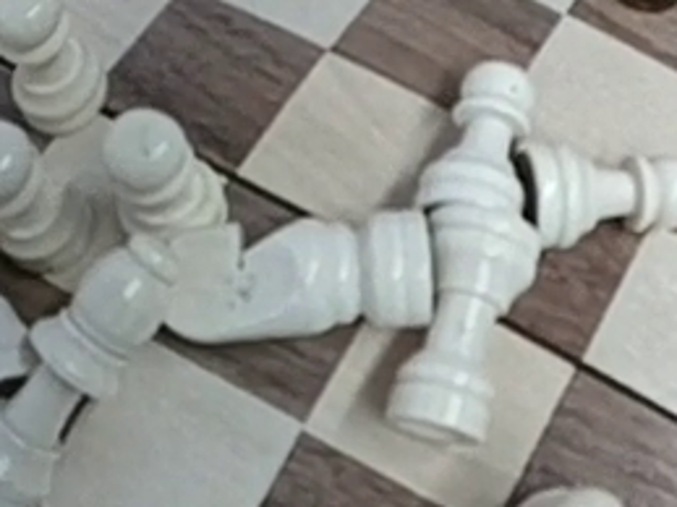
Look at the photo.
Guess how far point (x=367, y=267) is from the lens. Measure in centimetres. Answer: 11.7
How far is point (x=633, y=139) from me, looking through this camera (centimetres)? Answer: 14.2
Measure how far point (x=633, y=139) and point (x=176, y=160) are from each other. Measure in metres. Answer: 0.075
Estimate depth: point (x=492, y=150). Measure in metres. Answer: 0.128
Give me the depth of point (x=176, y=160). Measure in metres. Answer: 0.114
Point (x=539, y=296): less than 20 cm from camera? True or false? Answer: True
